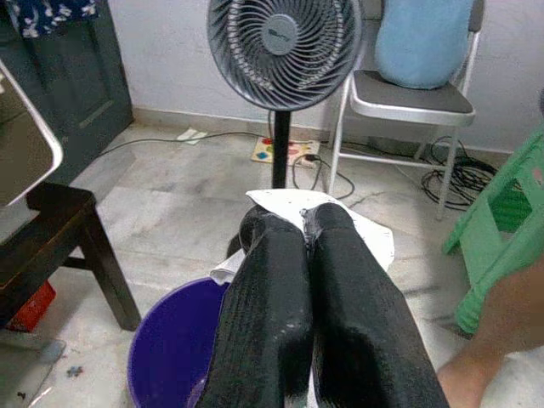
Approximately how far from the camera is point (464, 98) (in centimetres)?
108.7

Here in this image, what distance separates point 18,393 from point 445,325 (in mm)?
1027

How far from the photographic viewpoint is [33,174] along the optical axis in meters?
0.475

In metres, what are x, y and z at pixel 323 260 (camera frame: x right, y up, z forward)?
(0.010, -0.012, 0.069)

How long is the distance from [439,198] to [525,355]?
1.915ft

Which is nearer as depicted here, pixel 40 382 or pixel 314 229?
pixel 314 229

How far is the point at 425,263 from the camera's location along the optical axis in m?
1.059

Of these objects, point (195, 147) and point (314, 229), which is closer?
point (314, 229)

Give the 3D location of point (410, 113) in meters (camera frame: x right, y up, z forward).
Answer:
(0.401, 0.259, 1.004)

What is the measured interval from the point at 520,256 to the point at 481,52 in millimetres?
854

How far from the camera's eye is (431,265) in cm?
105.4

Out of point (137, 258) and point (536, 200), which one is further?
point (137, 258)

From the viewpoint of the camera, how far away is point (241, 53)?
1.957 ft

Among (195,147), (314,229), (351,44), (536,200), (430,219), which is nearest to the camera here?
(314,229)

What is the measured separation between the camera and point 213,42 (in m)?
0.585

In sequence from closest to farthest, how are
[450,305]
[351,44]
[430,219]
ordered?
[351,44], [450,305], [430,219]

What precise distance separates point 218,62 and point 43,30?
0.627 meters

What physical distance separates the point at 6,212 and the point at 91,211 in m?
0.137

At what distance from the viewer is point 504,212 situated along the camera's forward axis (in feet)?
3.073

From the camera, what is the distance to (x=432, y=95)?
1.085 metres

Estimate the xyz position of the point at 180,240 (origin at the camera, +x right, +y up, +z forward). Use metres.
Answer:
(-0.294, -0.123, 1.079)

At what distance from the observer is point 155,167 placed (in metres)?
1.342

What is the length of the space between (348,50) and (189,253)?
2.429 feet
